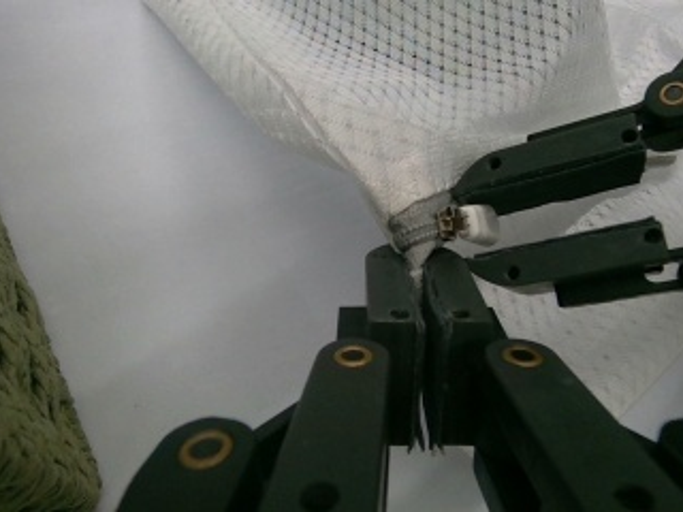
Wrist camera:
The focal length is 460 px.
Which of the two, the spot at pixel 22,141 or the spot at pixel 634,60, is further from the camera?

Between the spot at pixel 22,141 and the spot at pixel 634,60, the object deeper in the scene is the spot at pixel 634,60.

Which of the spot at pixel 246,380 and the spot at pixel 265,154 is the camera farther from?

In this photo, of the spot at pixel 246,380 and the spot at pixel 265,154, the more distant one is the spot at pixel 265,154.

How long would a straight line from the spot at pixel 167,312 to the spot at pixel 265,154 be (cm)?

Between the spot at pixel 167,312 and the spot at pixel 265,154, the distance is 7.8 cm.

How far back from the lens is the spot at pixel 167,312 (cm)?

The depth at the spot at pixel 167,312 is 14.8 cm.

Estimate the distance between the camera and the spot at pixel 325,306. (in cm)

From the lens, the spot at pixel 325,306 is about 15.6 cm away.

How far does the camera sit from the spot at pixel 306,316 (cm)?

The depth at the spot at pixel 306,316 is 15.3 cm.

